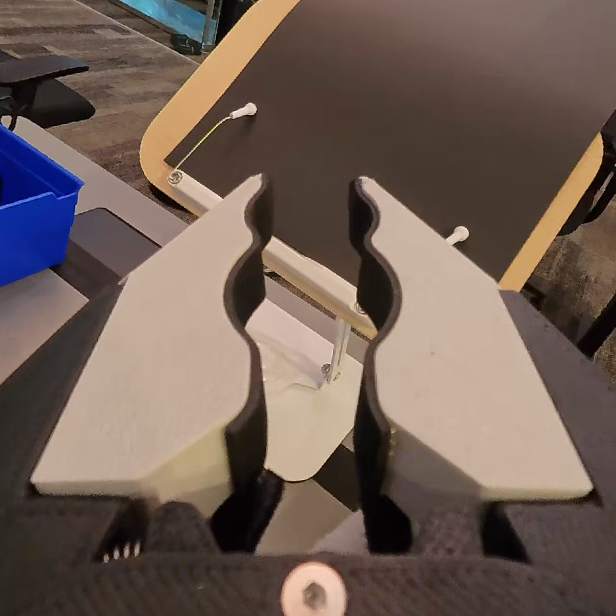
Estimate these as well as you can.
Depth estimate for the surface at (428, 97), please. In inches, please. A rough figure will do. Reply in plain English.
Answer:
Approximately 16 in.
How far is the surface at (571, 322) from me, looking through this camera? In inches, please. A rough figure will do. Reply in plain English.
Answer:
I'd say 86 in.
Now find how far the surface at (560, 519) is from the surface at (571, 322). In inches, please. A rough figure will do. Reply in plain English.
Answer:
Straight line: 93 in.
